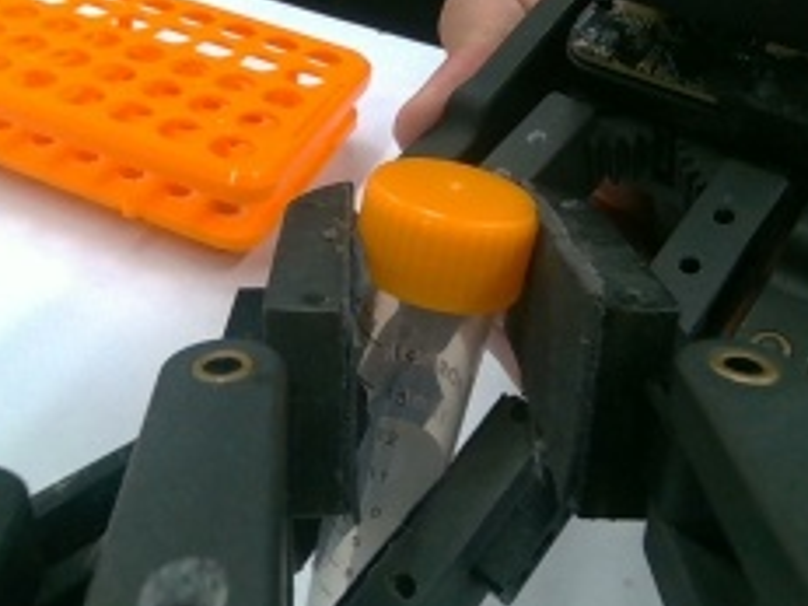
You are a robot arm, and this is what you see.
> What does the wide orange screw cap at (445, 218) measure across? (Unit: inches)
Somewhere near 0.8 inches.
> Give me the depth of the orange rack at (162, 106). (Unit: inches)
It's 11.8 inches away.
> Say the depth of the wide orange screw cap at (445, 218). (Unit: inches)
Depth: 3.4 inches.
